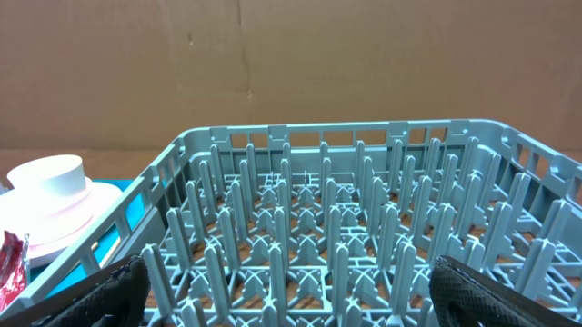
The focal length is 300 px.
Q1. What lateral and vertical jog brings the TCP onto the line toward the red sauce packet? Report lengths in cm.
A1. left: 26.7 cm; down: 15.0 cm

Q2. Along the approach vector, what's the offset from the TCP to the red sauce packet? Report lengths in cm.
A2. 14.1 cm

